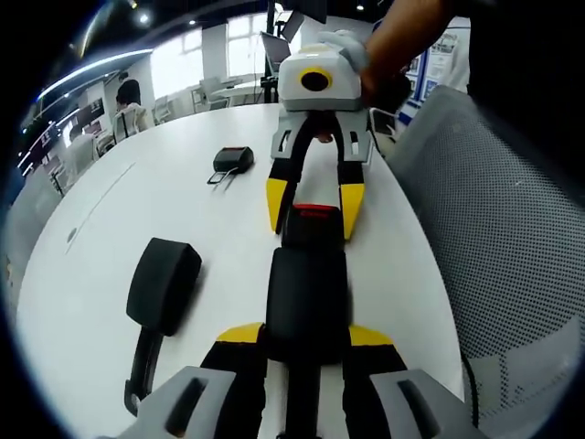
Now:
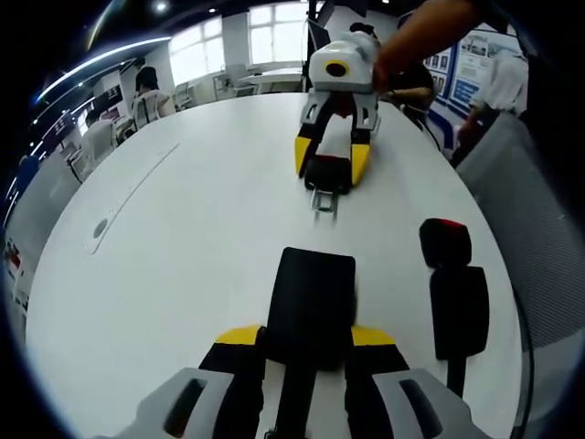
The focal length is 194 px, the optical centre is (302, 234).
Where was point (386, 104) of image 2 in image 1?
hidden
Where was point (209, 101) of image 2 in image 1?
[185, 114]
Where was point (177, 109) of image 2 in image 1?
[156, 123]
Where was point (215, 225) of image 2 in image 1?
[136, 226]
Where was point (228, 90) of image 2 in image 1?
[205, 103]
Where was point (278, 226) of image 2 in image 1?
[171, 223]
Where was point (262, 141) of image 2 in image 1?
[192, 154]
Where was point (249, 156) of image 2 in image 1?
[176, 169]
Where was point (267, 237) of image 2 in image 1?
[162, 232]
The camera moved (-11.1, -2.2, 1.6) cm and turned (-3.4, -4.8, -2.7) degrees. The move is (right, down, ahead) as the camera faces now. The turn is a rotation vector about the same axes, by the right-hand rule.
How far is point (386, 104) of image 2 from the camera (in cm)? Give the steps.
In image 1: hidden, so can't triangulate
Depth by eye ≈ 52.1 cm
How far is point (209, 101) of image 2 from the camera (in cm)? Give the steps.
In image 1: (185, 114)
Lens distortion: too large to triangulate
Depth by eye ≈ 344.4 cm
